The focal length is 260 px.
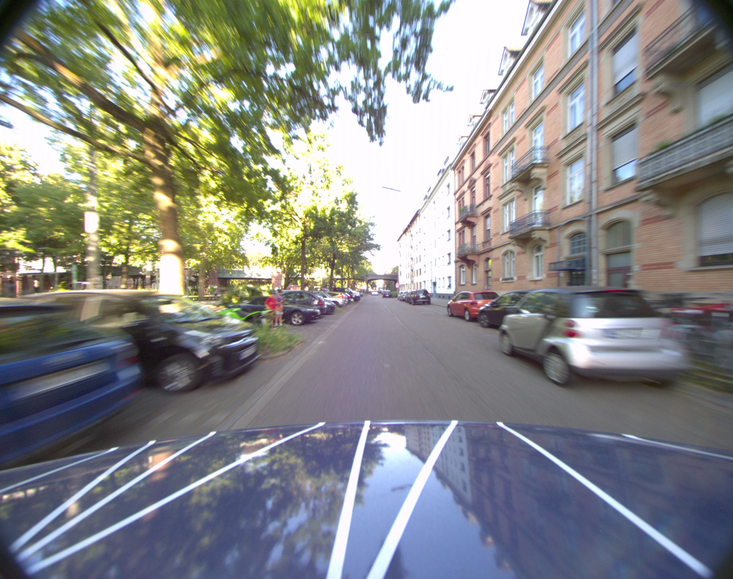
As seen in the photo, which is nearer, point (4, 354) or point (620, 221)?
point (4, 354)

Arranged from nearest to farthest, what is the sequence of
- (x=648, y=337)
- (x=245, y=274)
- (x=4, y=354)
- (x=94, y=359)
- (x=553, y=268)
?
(x=4, y=354), (x=94, y=359), (x=648, y=337), (x=553, y=268), (x=245, y=274)

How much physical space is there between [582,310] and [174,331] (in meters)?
6.29

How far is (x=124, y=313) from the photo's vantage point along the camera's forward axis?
12.6 ft

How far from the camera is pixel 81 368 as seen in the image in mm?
2192

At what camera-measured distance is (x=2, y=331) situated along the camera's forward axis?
6.64ft

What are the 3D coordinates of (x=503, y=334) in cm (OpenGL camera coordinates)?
(306, -96, -581)

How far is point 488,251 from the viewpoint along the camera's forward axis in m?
21.8

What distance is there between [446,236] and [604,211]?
23.1 meters

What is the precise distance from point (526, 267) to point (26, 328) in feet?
63.9

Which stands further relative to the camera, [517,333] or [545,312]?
[517,333]

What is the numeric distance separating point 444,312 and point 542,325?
14.2 metres

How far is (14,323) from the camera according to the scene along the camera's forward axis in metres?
2.28

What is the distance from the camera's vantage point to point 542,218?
49.6ft

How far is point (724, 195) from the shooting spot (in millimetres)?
7314

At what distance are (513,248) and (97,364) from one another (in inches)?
812

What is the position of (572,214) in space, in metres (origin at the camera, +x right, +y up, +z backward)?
(10.14, 3.85, -12.75)

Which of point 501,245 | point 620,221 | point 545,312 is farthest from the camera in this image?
point 501,245

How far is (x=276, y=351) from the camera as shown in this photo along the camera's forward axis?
19.6 ft

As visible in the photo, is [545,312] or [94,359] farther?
[545,312]

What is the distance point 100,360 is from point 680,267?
13951mm

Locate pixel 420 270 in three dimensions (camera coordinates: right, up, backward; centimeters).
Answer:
(1082, 445, -5300)

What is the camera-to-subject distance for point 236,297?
2223 centimetres
